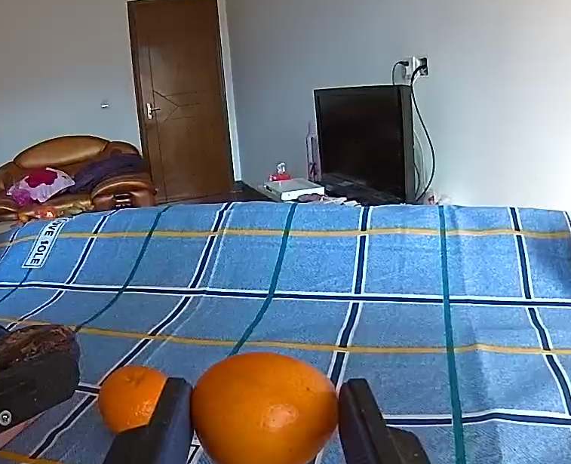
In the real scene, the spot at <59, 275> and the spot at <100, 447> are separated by 0.31 meters, point to point.
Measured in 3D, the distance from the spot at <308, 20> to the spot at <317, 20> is 0.12 meters.
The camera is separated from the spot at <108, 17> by 3.85 meters.
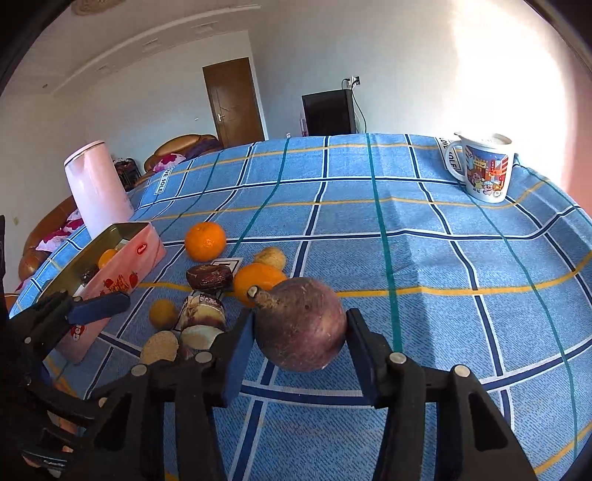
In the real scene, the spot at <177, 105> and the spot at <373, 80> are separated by 3.58 meters, point to point.
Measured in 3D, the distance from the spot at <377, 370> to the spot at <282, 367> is 0.05 meters.
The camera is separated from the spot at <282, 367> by 0.10 meters.
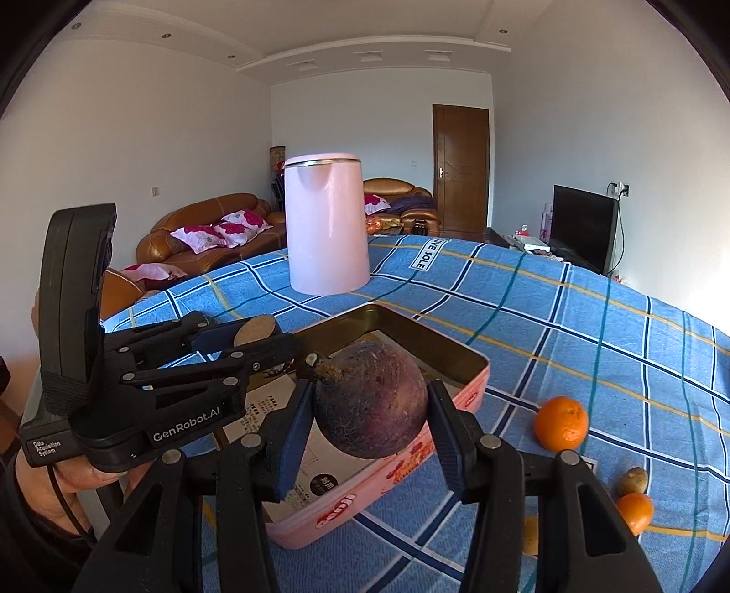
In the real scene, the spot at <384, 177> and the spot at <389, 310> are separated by 4.15 meters, point to point.
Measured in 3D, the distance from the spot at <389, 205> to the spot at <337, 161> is 3.33 meters.
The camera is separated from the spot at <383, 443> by 0.10 meters.
